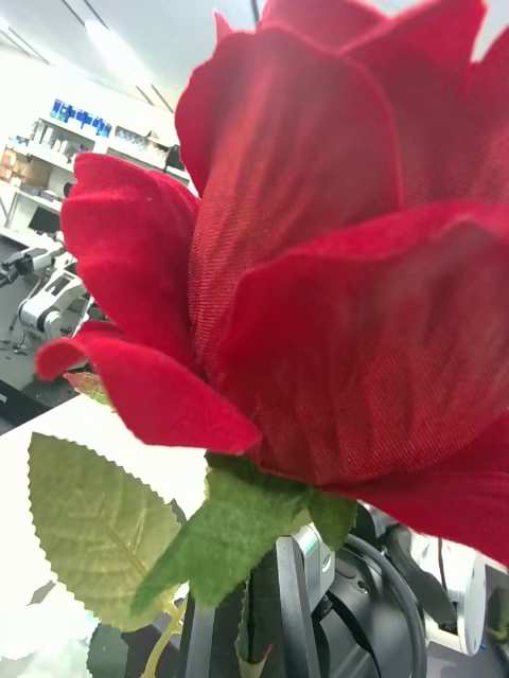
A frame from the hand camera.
**Question:** Find which of point (x=79, y=431) and point (x=126, y=114) lies farther from the camera.
**Answer:** Point (x=126, y=114).

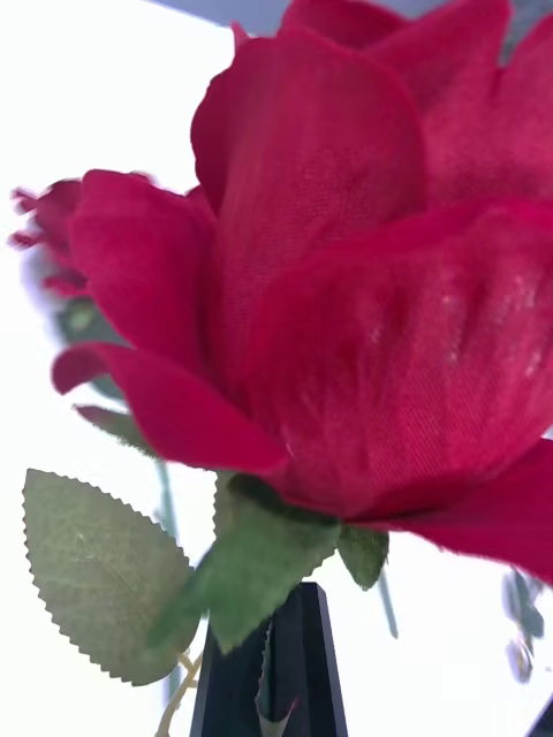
**Question:** Find which of point (x=424, y=602) and point (x=355, y=650) lies farther from the camera.
**Answer:** Point (x=424, y=602).

